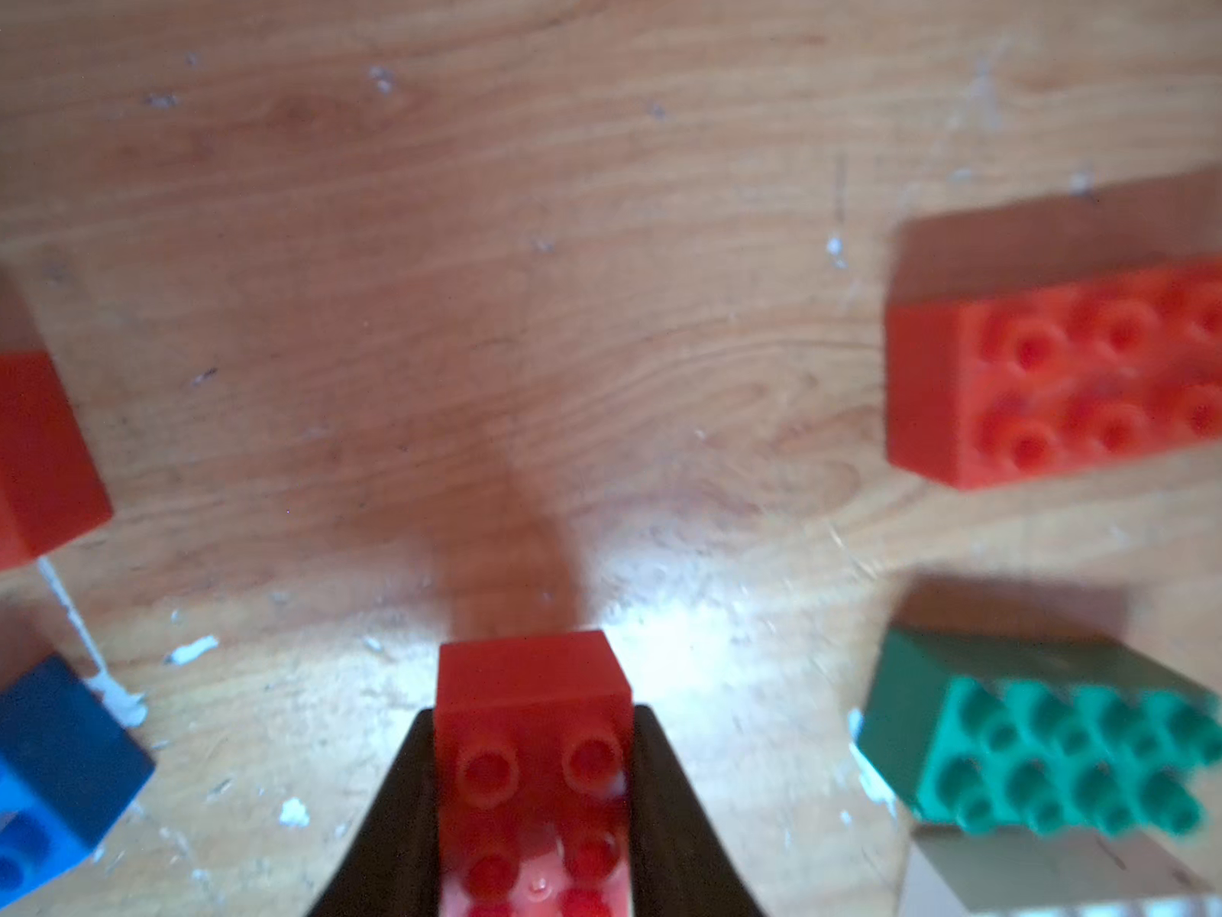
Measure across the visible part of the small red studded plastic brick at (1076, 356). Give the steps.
Real span: about 3.1 cm
Edge pixels: (1065, 284), (1093, 467)
Span in pixels = sqrt((1093 - 1065)^2 + (467 - 284)^2) = 185 px
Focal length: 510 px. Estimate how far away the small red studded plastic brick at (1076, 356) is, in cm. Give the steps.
Distance = focal length * real span / span in pixels = 510 * 3.1 / 185 = 8.5 cm
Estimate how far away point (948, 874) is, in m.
0.12
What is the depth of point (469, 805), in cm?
8.2
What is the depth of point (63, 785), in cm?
9.4
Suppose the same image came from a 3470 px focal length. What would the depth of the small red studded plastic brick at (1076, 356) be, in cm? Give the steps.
Distance = focal length * real span / span in pixels = 3470 * 3.1 / 185 = 58.1 cm
